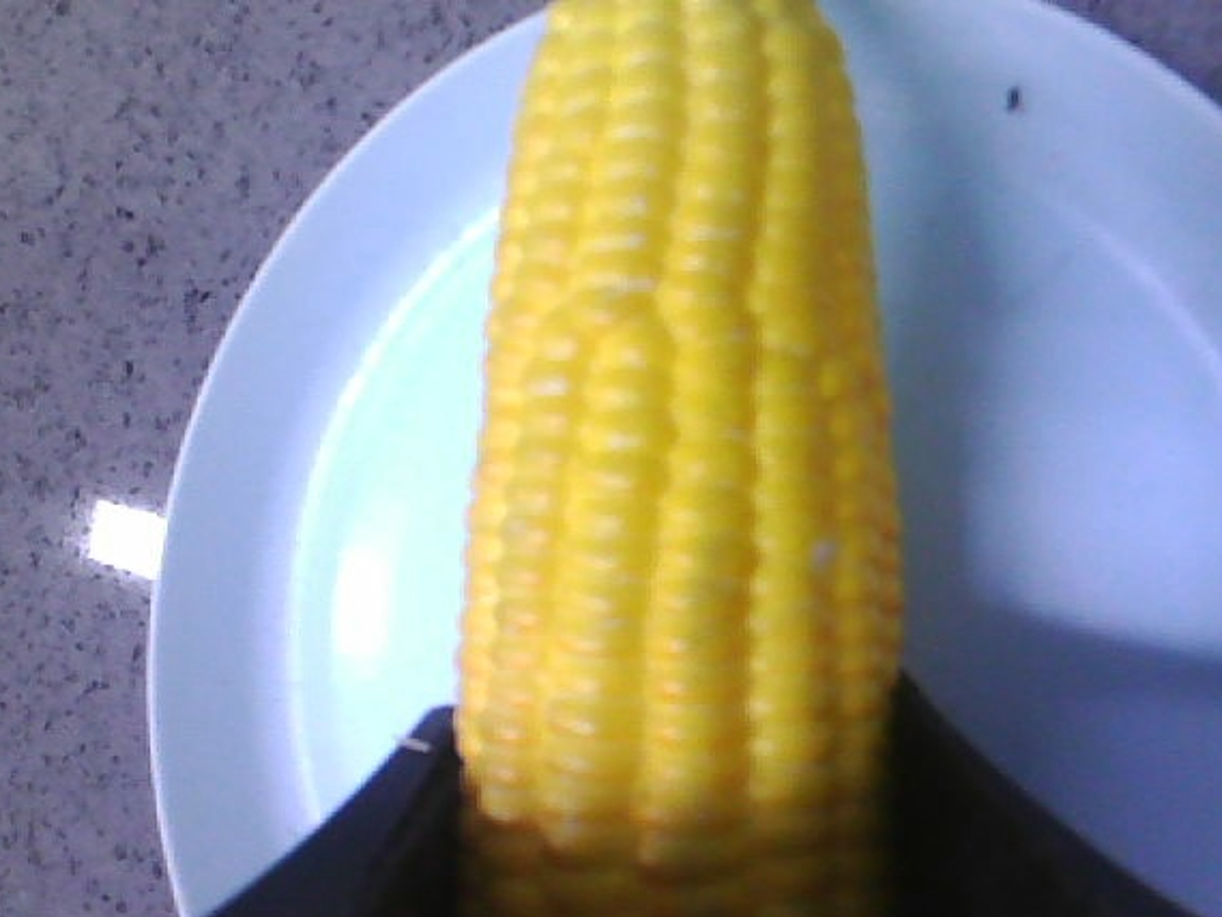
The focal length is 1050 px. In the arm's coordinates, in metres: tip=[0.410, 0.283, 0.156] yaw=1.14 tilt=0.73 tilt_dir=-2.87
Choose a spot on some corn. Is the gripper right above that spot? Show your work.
Corn: at (686, 606)
Spot straight below the gripper: (683, 780)
Offset right in the image ≈ 0.013 m
Offset up in the image ≈ 0.017 m
Image right, in the arm's axes = (cos(yaw), sin(yaw)) = (cos(1.14), sin(1.14)) = (0.418, 0.909)
Image up, in the arm's axes = (-sin(yaw), cos(yaw)) = (-0.909, 0.418)
Move = offset right × image right + offset up × image up = 0.013 × (0.418, 0.909) + 0.017 × (-0.909, 0.418) = (-0.010, 0.019) m
Goal = tip + move = (0.410, 0.283) + (-0.010, 0.019) = (0.400, 0.302) m
Length of the move = √((-0.010)² + 0.019²) = 0.021 m
Lined up (within 0.02 m)? 0.021 ≥ 0.02, so no
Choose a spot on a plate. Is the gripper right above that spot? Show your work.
Plate: at (1119, 290)
Spot straight below the gripper: (683, 780)
Offset right in the image ≈ 0.046 m
Offset up in the image ≈ 0.055 m
Image right, in the arm's axes = (cos(yaw), sin(yaw)) = (cos(1.14), sin(1.14)) = (0.418, 0.909)
Image up, in the arm's axes = (-sin(yaw), cos(yaw)) = (-0.909, 0.418)
Move = offset right × image right + offset up × image up = 0.046 × (0.418, 0.909) + 0.055 × (-0.909, 0.418) = (-0.031, 0.065) m
Goal = tip + move = (0.410, 0.283) + (-0.031, 0.065) = (0.379, 0.348) m
Length of the move = √((-0.031)² + 0.065²) = 0.072 m
Lined up (within 0.02 m)? 0.072 ≥ 0.02, so no
